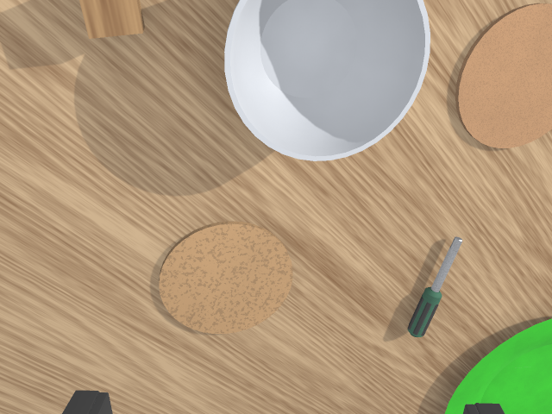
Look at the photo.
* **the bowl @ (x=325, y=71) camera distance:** 0.298 meters
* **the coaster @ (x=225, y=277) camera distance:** 0.354 meters
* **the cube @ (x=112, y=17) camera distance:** 0.239 meters
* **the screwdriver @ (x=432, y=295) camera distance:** 0.395 meters
